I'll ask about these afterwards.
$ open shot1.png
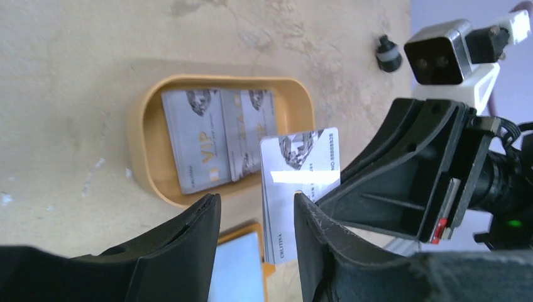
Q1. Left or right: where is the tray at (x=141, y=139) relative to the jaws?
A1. left

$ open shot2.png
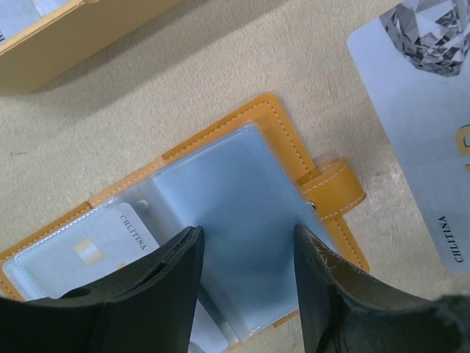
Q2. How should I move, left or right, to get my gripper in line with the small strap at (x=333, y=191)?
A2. right

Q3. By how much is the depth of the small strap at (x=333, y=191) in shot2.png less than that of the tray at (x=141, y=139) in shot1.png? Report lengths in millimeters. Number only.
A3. 39

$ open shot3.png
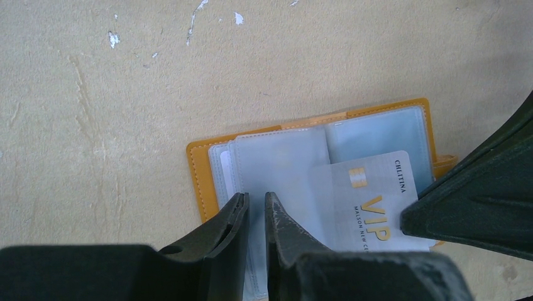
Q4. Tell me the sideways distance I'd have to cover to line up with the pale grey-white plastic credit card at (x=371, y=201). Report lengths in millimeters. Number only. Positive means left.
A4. -63

